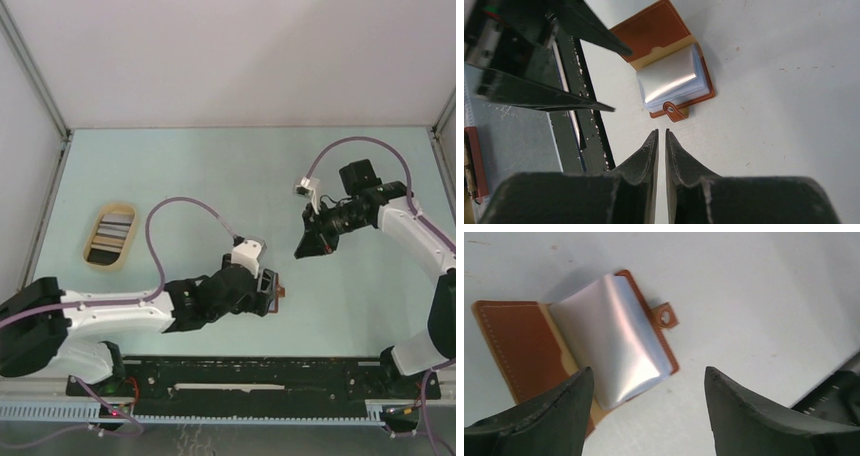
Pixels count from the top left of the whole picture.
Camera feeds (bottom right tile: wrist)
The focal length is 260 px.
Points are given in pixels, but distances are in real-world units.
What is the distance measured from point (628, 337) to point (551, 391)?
0.336 ft

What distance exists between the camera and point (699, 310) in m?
0.251

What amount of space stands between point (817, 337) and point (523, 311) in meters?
0.290

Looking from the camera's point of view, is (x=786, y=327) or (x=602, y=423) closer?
(x=602, y=423)

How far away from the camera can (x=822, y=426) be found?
0.067 metres

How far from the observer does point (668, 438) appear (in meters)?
0.234

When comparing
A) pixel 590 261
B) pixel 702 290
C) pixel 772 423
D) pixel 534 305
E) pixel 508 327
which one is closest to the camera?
pixel 772 423

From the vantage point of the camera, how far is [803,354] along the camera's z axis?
0.926 ft

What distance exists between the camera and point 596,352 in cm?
19.9

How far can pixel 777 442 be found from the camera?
66mm

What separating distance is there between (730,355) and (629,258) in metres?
0.134

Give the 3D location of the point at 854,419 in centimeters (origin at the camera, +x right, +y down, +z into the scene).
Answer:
(21.1, 8.3, 28.9)

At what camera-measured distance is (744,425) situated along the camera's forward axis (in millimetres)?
89

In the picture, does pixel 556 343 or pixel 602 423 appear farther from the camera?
pixel 602 423

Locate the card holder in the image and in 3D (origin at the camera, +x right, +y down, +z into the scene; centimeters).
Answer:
(519, 344), at (-8.6, 0.0, 15.0)

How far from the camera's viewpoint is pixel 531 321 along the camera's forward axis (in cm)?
16.9

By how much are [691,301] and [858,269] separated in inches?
8.71

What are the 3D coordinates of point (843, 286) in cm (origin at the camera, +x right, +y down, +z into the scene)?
(21.2, -6.8, 30.5)
